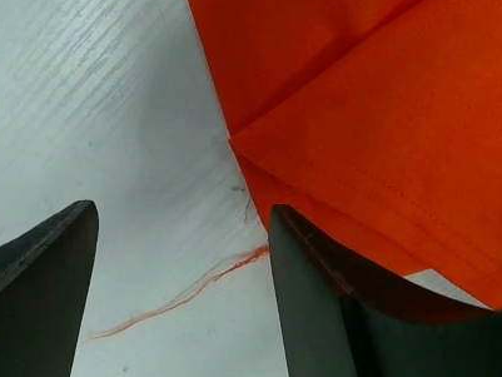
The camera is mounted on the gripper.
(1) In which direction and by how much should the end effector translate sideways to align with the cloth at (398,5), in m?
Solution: 0.07 metres to the right
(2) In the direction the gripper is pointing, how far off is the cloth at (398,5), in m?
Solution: 0.06 metres
